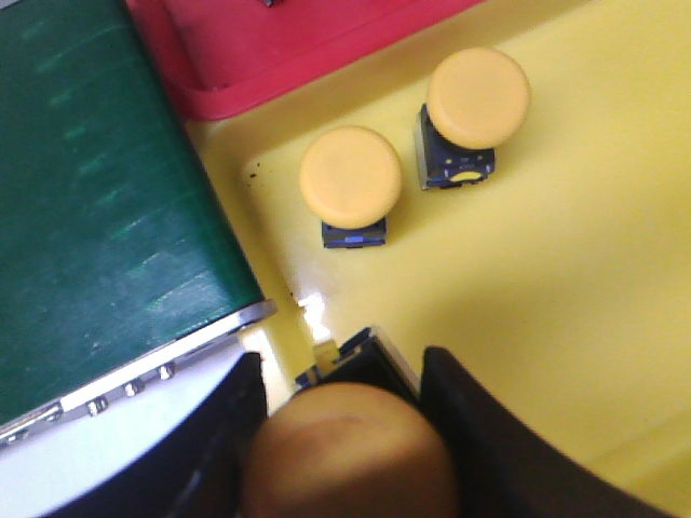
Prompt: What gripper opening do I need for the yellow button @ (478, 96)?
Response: about 3.7 cm

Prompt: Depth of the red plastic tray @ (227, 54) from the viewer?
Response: about 28.0 cm

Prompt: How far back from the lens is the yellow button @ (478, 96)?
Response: about 19.6 cm

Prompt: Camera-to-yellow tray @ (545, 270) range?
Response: about 26.2 cm

